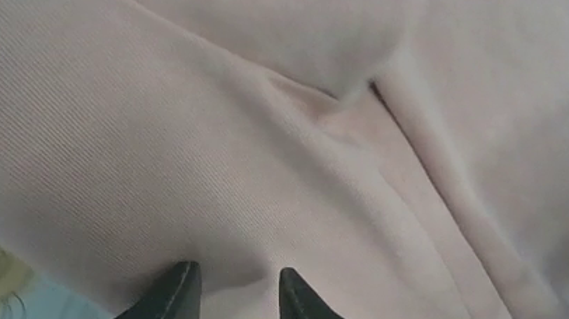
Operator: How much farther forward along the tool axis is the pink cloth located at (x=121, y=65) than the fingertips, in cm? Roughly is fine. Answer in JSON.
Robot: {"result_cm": 2}
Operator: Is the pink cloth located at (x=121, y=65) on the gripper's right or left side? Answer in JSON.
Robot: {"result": "left"}
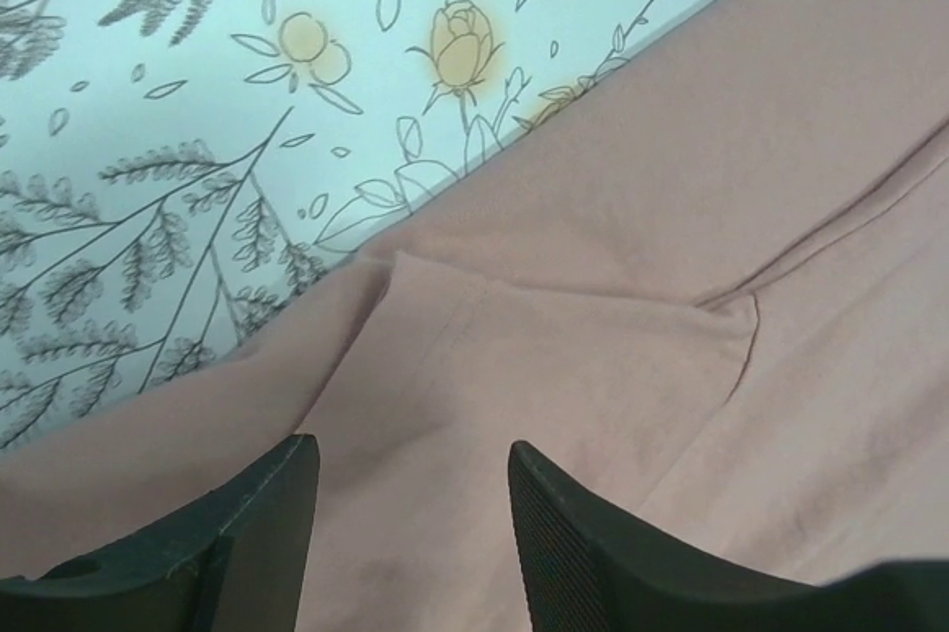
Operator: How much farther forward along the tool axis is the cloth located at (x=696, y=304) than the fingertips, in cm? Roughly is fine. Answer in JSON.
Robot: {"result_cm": 6}
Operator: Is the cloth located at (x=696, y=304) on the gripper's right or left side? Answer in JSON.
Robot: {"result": "right"}
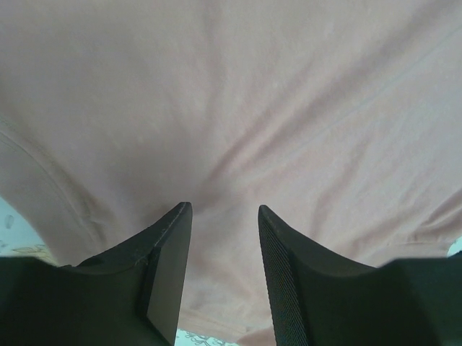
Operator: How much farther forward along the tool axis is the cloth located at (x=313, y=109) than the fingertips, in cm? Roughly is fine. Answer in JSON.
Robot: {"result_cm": 6}
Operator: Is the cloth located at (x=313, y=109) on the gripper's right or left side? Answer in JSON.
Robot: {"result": "right"}
